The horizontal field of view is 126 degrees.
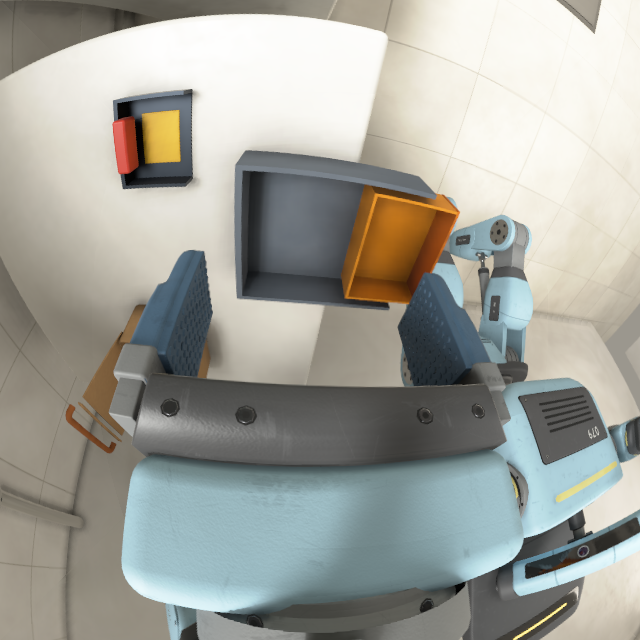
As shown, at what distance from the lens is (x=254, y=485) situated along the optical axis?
50 mm

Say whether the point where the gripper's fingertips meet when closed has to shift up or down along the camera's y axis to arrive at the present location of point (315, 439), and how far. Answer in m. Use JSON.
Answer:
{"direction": "down", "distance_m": 0.038}

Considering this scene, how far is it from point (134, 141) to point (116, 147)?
0.072 feet

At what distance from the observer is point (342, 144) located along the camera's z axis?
0.266 m

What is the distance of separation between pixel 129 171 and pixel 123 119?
5.7 cm

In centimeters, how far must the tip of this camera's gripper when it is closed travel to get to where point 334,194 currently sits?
21.6

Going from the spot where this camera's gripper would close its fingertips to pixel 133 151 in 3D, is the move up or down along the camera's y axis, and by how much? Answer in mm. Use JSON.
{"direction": "up", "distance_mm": 163}

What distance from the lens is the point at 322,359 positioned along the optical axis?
1.286 m

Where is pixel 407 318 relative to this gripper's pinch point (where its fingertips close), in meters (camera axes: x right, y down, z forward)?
(0.046, 0.012, 0.009)

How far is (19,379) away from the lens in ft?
1.590

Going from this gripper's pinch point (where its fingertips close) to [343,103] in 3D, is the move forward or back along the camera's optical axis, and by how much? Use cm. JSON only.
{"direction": "forward", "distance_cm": 10.2}

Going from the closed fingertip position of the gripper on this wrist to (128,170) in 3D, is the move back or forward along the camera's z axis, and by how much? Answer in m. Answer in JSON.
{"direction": "forward", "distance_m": 0.096}

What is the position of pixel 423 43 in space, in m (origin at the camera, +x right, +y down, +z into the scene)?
(0.391, -1.045, 0.692)

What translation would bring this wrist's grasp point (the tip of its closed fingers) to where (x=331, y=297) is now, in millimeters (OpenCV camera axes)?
(17, -16, 236)

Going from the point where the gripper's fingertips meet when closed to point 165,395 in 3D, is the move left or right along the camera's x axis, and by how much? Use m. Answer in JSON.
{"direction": "left", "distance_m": 0.033}

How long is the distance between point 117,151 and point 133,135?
0.078ft

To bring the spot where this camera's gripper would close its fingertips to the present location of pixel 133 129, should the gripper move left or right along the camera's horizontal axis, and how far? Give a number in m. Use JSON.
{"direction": "left", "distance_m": 0.188}

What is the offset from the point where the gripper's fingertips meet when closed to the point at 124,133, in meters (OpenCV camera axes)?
(-0.188, -0.169, 0.066)

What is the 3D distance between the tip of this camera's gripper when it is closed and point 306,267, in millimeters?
255

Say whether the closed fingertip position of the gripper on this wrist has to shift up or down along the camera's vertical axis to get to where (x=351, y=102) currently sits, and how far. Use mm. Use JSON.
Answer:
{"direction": "up", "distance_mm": 204}
